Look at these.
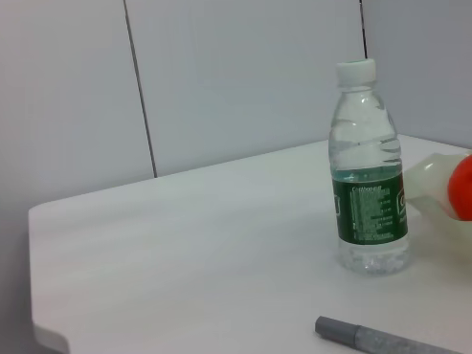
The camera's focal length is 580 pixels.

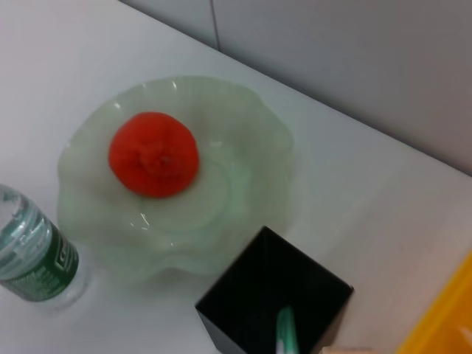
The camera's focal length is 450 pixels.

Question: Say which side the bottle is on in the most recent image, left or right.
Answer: left

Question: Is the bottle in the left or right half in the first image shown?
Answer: right

